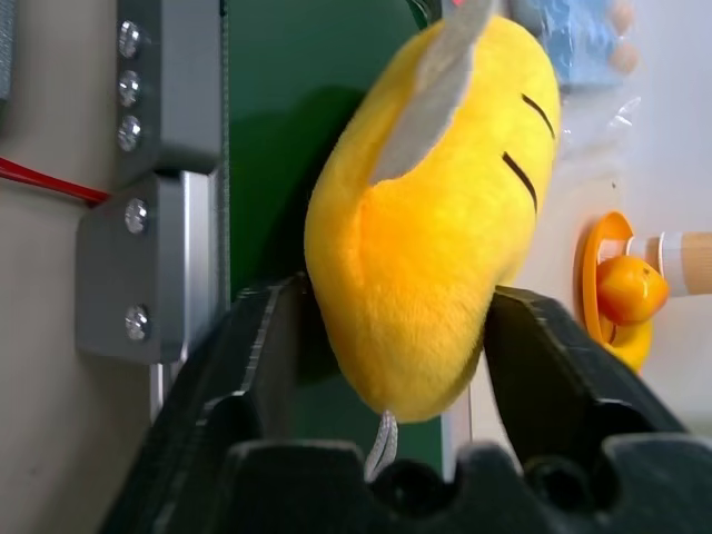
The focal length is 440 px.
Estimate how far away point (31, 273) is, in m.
0.109
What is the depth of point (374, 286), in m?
0.083
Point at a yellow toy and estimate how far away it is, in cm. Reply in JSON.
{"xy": [431, 189], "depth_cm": 8.5}
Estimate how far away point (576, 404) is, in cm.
6.5
